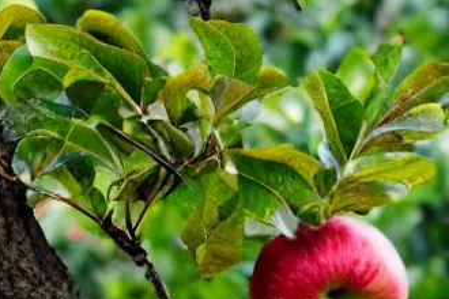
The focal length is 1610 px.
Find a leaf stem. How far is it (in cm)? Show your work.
Location: (146, 150)
Edge pixels: (102, 124), (181, 176)
Apparent size = √((181 - 102)² + (176 - 124)²) = 95 px
Actual size ≈ 4.5 cm
Distance = focal length · actual size / apparent size = 1610 · 4.5 / 95 = 76.3 cm
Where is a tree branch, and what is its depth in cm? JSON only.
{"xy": [161, 292], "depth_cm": 77.7}
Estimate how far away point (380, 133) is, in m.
0.805
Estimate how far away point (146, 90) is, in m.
0.769
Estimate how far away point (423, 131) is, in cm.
78.9
